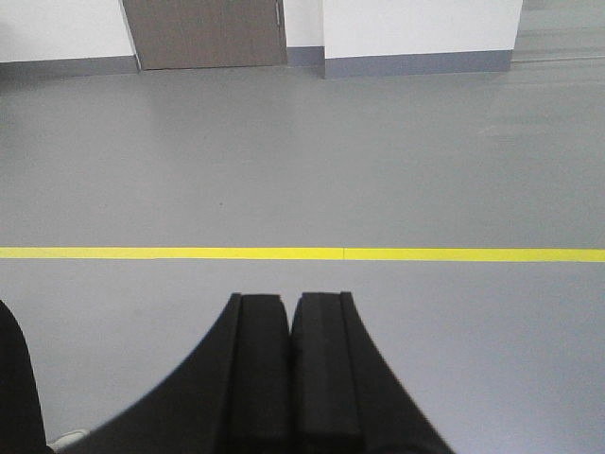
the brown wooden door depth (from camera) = 2816 mm
